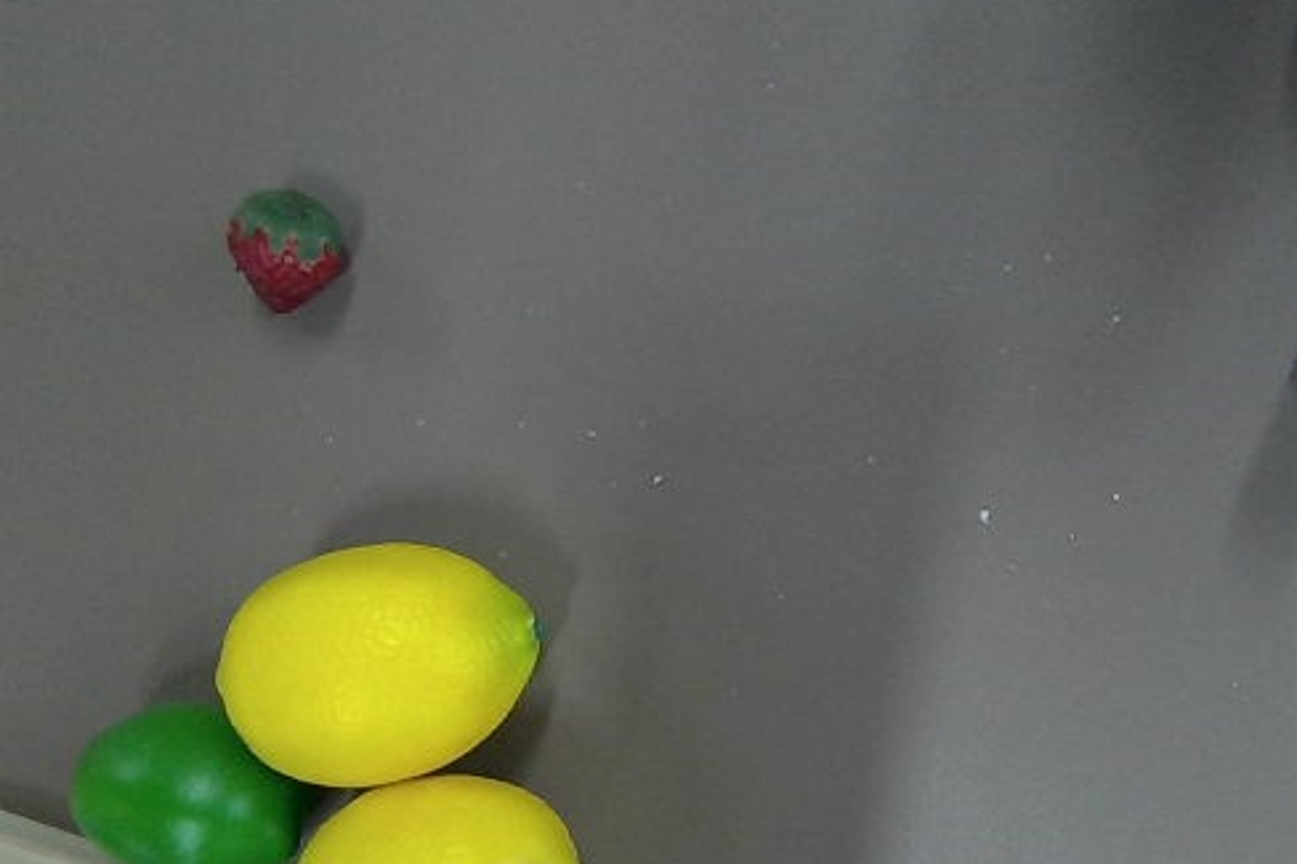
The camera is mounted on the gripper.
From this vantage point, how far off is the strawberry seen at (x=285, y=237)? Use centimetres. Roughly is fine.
36
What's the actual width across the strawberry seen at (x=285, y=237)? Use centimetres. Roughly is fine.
3
